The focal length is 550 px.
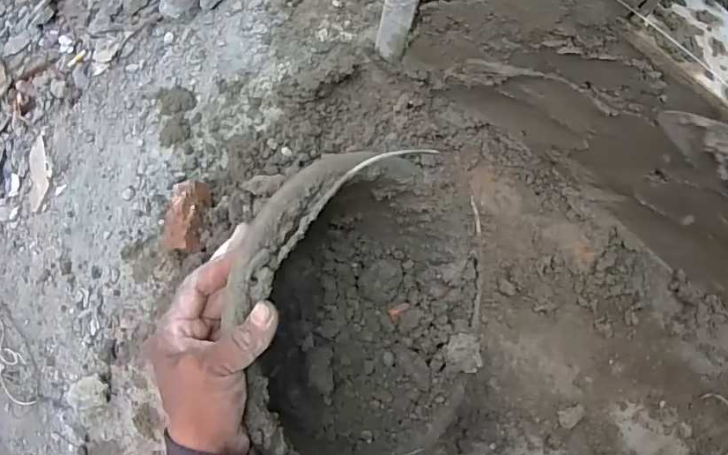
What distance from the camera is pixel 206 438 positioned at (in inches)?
10.90

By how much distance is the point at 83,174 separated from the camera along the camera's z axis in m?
0.600

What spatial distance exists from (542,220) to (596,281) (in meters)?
0.097

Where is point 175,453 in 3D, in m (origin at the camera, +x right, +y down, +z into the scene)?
(-0.115, 0.123, 0.283)

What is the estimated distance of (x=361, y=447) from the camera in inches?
16.28

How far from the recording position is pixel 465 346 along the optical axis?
1.484 ft

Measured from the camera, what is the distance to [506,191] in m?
0.633

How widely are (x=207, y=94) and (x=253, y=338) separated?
410mm

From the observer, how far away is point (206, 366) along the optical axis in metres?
0.282

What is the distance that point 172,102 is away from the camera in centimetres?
61.8

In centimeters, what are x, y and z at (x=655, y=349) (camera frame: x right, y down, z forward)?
(35.9, 14.4, 58.9)

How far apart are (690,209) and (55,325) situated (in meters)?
0.721

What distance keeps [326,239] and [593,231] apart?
1.103 ft

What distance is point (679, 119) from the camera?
1.151ft

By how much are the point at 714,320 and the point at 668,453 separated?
19.2 centimetres

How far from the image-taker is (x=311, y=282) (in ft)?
1.634

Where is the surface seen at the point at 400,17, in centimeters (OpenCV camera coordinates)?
(2.8, -22.0, 53.7)
